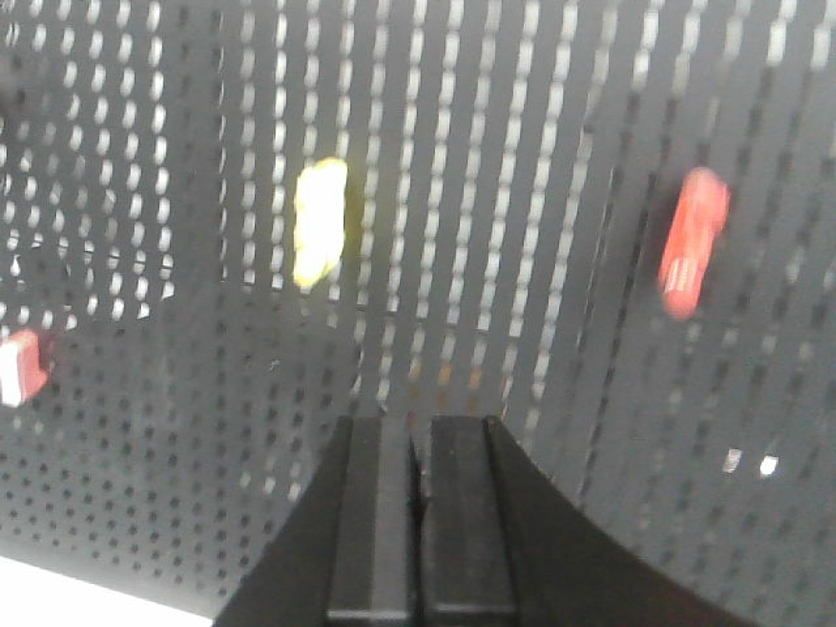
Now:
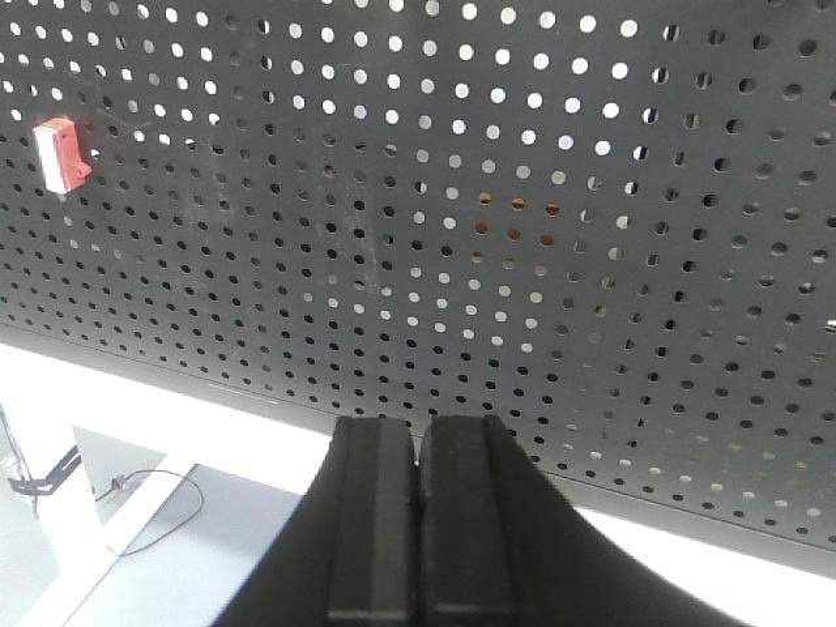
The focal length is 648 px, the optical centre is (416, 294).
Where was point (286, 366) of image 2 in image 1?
[220, 563]
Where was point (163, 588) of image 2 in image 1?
out of view
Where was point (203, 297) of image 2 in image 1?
[143, 495]
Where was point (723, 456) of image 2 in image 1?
out of view
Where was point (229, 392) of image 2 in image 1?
[160, 590]
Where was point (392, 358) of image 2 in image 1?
hidden
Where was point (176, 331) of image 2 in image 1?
[114, 528]
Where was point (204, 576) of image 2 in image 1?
out of view
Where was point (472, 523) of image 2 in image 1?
on the gripper
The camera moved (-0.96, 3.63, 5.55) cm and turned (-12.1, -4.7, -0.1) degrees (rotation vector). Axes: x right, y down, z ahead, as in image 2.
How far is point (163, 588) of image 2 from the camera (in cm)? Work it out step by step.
In image 1: out of view, so can't triangulate
Estimated depth ≈ 117.8 cm
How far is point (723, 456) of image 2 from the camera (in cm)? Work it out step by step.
In image 1: out of view, so can't triangulate
Estimated depth ≈ 35.2 cm
